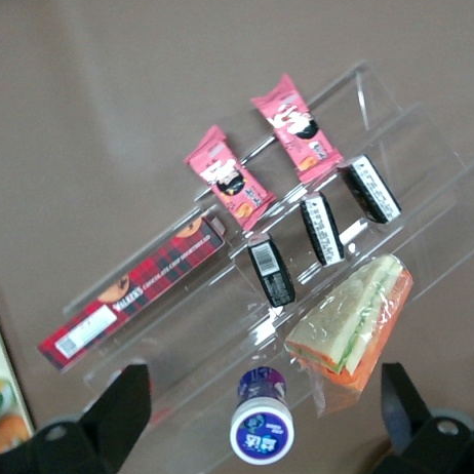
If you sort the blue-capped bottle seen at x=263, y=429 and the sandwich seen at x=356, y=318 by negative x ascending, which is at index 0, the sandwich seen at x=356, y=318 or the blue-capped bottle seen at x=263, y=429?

the sandwich

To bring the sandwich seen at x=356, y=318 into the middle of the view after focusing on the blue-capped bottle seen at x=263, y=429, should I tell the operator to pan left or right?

right

